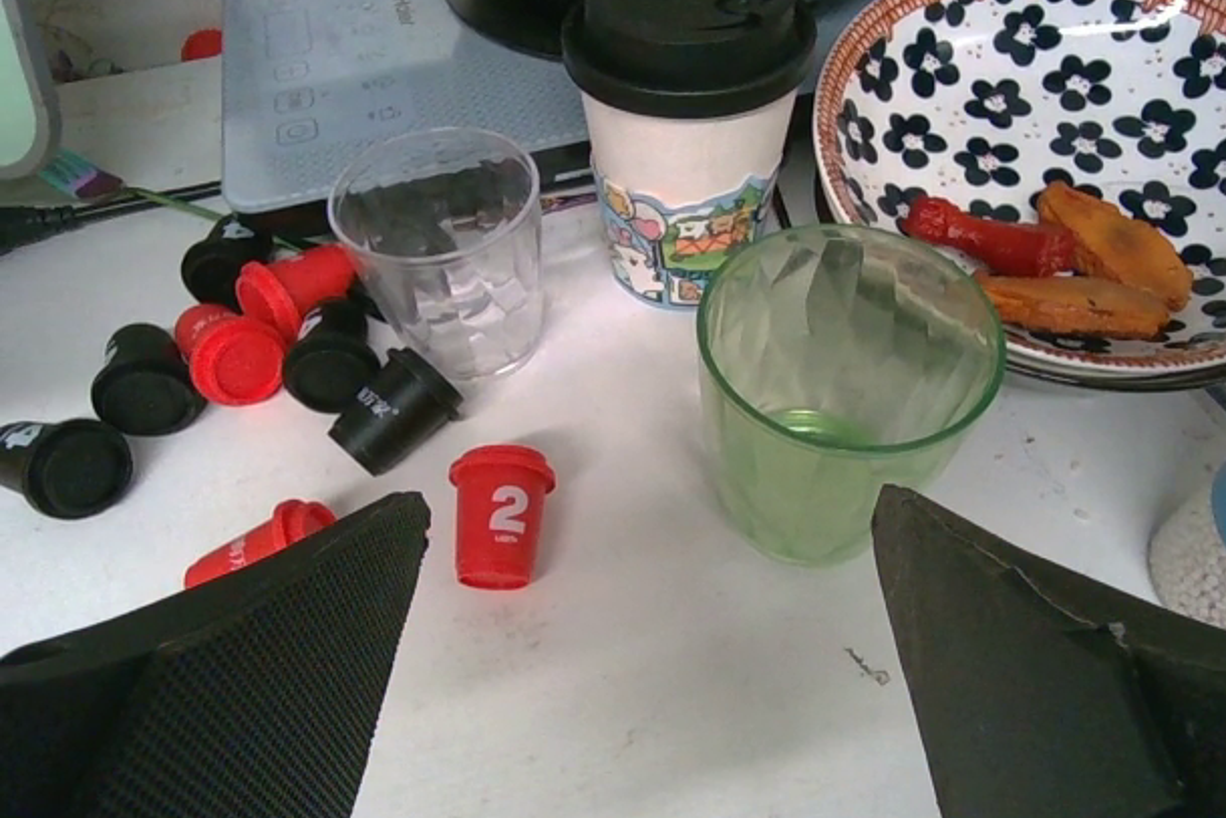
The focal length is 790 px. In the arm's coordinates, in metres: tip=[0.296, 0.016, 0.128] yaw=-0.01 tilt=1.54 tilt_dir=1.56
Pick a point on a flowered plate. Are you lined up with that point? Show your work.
Flowered plate: at (1003, 75)
Spot straight below the gripper: (655, 720)
Error right in the image ≈ 0.160 m
Error up in the image ≈ 0.260 m
Image right, in the arm's axes = (cos(yaw), sin(yaw)) = (cos(-0.01), sin(-0.01)) = (1.000, -0.010)
Image up, in the arm's axes = (-sin(yaw), cos(yaw)) = (0.010, 1.000)
Move = error right × image right + error up × image up = 0.160 × (1.000, -0.010) + 0.260 × (0.010, 1.000) = (0.163, 0.258) m
Goal = tip + move = (0.296, 0.016) + (0.163, 0.258) = (0.459, 0.274) m
Length of the move = √(0.163² + 0.258²) = 0.305 m
Lined up (within 0.02 m)? 0.305 ≥ 0.02, so no
